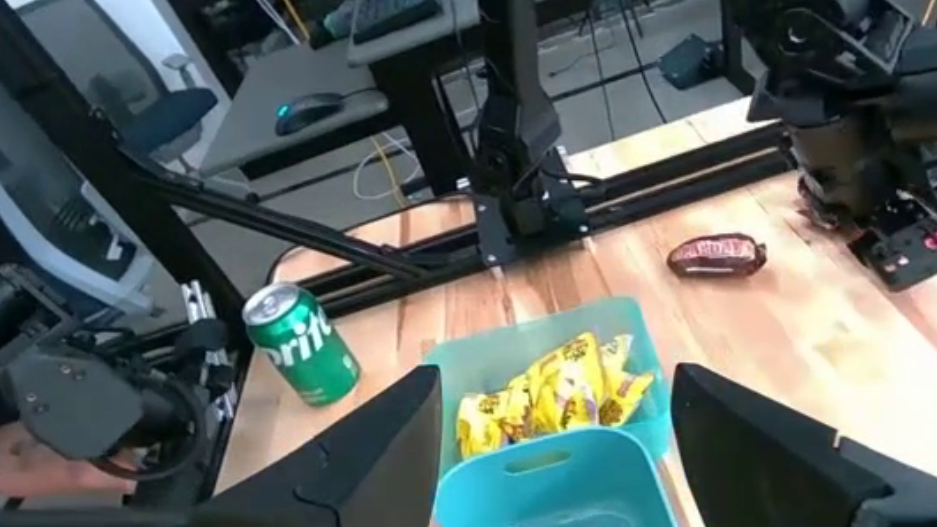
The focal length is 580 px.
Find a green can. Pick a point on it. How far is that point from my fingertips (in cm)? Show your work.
Where the fingertips would meet: at (567, 387), depth ≈ 10.9 cm
Green can: at (301, 345), depth ≈ 51.7 cm
Ahead = object depth − fingertip depth = 51.7 − 10.9 = 40.8 cm
Right of the fingertips ≈ -20.0 cm
Down from the fingertips ≈ 3.2 cm
Straight-line distance = √(ahead² + right² + down²) = √(40.8² + (-20.0)² + 3.2²) = 45.6 cm
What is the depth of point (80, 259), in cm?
151.6
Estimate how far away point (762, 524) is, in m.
0.075
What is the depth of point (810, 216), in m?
0.576
